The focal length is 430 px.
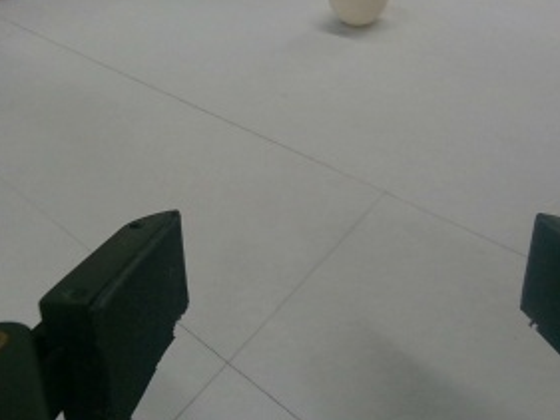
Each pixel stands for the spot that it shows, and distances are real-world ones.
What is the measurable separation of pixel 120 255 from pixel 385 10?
0.290 meters

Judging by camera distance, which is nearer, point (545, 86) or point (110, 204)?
point (110, 204)

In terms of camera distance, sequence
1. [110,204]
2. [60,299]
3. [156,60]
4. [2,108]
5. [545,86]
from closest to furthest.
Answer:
[60,299] < [110,204] < [545,86] < [2,108] < [156,60]

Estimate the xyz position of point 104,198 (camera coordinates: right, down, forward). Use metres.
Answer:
(-0.076, -0.005, 0.194)

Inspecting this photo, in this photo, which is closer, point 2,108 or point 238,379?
point 238,379

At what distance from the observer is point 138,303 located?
78 millimetres

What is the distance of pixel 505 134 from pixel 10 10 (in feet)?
1.247

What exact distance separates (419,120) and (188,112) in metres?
0.121

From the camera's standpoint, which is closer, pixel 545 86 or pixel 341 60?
pixel 545 86

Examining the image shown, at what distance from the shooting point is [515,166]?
0.599 feet

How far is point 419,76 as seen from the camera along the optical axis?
9.48 inches

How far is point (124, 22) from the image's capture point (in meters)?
0.328

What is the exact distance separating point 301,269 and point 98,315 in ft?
0.319

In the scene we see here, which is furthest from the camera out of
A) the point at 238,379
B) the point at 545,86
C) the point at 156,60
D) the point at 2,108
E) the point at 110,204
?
the point at 156,60

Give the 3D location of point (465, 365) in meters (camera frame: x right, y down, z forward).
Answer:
(0.056, 0.047, 0.126)

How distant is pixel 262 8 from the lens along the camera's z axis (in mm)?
326

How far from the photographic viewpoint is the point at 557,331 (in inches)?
3.06

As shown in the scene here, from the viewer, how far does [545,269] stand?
0.082 m

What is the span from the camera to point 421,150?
0.644 ft

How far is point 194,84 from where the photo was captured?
0.839 feet

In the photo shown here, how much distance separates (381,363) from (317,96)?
152 mm

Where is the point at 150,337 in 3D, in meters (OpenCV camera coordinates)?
(-0.024, 0.024, 0.083)

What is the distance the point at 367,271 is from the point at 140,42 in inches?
9.31
